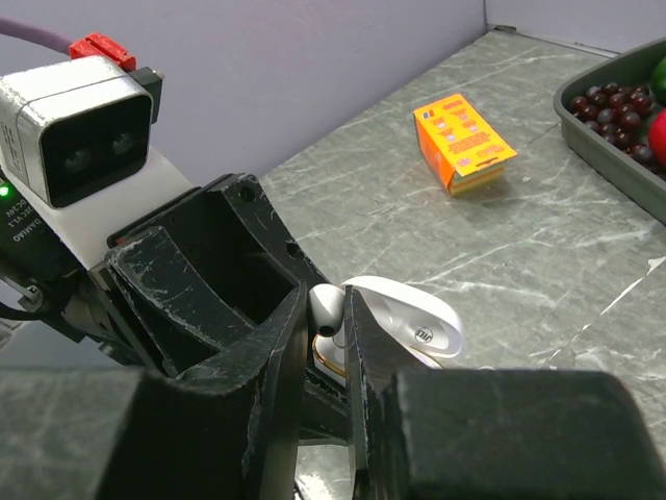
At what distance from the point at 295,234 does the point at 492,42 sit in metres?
0.543

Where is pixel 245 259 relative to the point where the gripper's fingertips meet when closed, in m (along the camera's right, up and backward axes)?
(-0.039, 0.013, -0.039)

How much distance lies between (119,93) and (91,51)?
0.120 ft

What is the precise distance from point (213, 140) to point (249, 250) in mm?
532

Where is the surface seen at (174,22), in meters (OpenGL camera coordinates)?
(-0.224, 0.303, -0.545)

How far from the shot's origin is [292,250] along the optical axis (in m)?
0.187

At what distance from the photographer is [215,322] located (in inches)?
5.94

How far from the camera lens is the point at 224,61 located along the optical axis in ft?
1.987

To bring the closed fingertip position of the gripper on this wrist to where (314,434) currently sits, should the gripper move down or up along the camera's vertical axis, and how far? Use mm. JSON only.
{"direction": "down", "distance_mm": 55}

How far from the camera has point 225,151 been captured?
2.233 ft

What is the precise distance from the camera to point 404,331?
0.157m

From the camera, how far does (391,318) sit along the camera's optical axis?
0.519 feet

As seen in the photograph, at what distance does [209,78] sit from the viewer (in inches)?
23.91

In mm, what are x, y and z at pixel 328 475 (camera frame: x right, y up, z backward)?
(-11, -211, -377)

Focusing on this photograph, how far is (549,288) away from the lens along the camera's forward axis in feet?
1.413

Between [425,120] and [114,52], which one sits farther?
[425,120]

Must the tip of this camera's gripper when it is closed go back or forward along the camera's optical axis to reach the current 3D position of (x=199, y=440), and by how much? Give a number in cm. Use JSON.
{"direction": "back", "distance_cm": 10.3}

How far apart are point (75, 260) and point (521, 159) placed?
0.533 meters

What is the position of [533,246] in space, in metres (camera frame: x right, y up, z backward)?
(0.221, 0.002, -0.468)

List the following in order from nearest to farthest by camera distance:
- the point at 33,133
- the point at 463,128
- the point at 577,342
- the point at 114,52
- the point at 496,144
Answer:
the point at 33,133
the point at 114,52
the point at 577,342
the point at 496,144
the point at 463,128

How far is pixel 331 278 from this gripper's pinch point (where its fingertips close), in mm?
373

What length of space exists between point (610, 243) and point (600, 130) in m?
0.145

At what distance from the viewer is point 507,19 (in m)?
0.789

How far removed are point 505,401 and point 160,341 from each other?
149 mm

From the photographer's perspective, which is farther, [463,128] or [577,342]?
[463,128]

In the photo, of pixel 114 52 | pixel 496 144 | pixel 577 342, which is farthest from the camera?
pixel 496 144
